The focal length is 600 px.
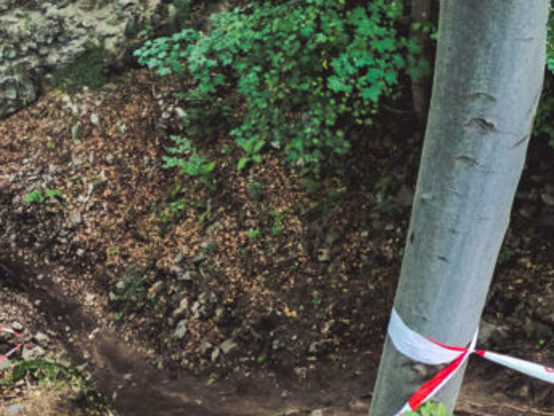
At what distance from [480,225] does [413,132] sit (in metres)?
4.93

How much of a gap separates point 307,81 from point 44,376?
3947 mm

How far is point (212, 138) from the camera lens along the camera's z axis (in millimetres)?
8443

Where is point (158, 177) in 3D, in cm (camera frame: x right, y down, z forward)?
(-174, -44, 852)

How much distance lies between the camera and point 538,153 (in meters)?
6.39

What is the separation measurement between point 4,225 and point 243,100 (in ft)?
13.6

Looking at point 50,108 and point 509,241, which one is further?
point 50,108

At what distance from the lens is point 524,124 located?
218 cm

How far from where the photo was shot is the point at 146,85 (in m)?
9.38

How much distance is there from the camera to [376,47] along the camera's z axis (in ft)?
18.5

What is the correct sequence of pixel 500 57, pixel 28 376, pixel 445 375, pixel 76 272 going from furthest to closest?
pixel 76 272
pixel 28 376
pixel 445 375
pixel 500 57

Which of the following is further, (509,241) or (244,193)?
(244,193)

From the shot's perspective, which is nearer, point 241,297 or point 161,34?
point 241,297

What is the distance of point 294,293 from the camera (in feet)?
21.9

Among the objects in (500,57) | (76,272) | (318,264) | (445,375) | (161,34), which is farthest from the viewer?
(161,34)

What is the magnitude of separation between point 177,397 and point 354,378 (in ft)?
5.76

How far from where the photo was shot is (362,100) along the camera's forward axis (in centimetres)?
707

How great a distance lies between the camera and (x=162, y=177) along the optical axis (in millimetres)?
8495

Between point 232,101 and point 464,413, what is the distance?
529 cm

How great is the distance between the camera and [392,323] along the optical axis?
98.5 inches

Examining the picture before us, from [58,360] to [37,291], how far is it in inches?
64.5

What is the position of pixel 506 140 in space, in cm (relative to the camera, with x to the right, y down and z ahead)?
(71, -21, 215)

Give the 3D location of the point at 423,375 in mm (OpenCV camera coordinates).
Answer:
(523, 633, 2441)
